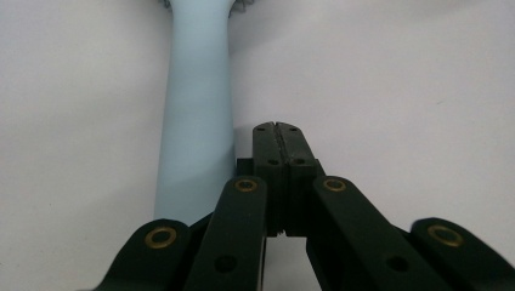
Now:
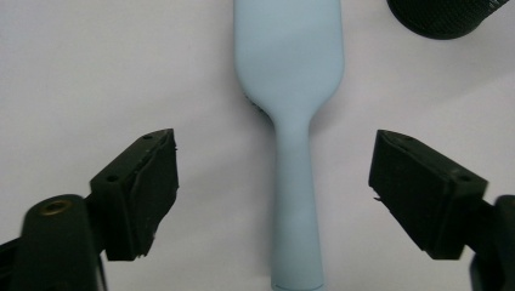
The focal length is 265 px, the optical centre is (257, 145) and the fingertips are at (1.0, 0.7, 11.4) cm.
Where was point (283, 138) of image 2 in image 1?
[181, 24]
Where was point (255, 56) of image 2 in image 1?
out of view
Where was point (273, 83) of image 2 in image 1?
out of view
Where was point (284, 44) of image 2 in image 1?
out of view
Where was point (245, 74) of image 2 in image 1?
out of view
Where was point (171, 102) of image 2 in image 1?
out of view
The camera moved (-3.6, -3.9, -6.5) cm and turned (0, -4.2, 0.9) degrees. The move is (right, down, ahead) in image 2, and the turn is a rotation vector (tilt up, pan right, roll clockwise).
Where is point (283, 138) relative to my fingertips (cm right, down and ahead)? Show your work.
Match in image 1: (181, 24)
Lens distortion: small
With the camera's turn undone = (181, 24) rotated by (0, 4.2, -0.9) degrees = (200, 27)
Shift in y = 27 - 138 = -111 px
Pixels from centre = 27 - 145 = -118 px
Depth = (focal length · move down - pixels from centre · move ahead) / shift = (265 · (-3.9) - (-118) · (-6.5)) / (-111) = (-1033.5 - 767) / (-111) = -1800.5 / (-111) = 16.2 cm
Right of the camera = (x - centre x) · depth / focal length = (283 - 257) · 16.2 / 265 = 1.6 cm
Down from the camera = (y - centre y) · depth / focal length = (138 - 145) · 16.2 / 265 = -0.4 cm
Offset = (right, down, depth) - fingertips = (1.6, -0.4, 16.2) - (1.0, 0.7, 11.4) = (0.6, -1.1, 4.8) cm
Would the fingertips close on that exact spot? no
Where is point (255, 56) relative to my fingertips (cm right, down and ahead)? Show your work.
Match in image 1: out of view, so can't triangulate
Estimated depth ≈ 16.4 cm
Right of the camera = (x - centre x) · depth / focal length = (255 - 257) · 16.4 / 265 = -0.1 cm
Down from the camera = (y - centre y) · depth / focal length = (56 - 145) · 16.4 / 265 = -5.5 cm
Offset = (right, down, depth) - fingertips = (-0.1, -5.5, 16.4) - (1.0, 0.7, 11.4) = (-1.1, -6.2, 5.0) cm
Would the fingertips close on that exact spot? no
